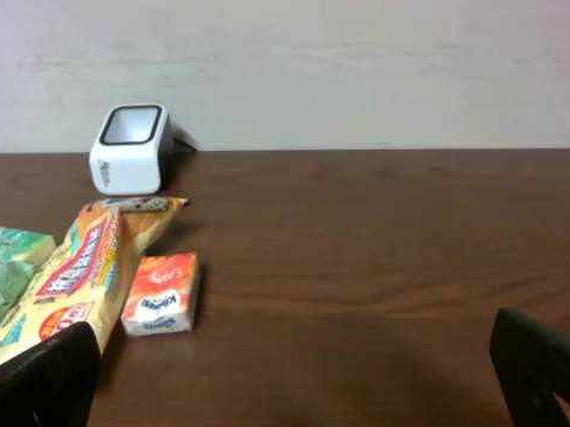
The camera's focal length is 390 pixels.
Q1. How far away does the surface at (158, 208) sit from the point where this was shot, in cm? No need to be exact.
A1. It's 37 centimetres away.

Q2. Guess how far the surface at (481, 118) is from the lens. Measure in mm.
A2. The surface at (481, 118) sits about 569 millimetres away.

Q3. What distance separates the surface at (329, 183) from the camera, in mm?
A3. The camera is 512 millimetres from the surface at (329, 183).

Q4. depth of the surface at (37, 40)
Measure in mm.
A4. Maybe 554 millimetres.

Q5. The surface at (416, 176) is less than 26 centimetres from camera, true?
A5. no

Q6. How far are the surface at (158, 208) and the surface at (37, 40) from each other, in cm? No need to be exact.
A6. It's about 39 centimetres.

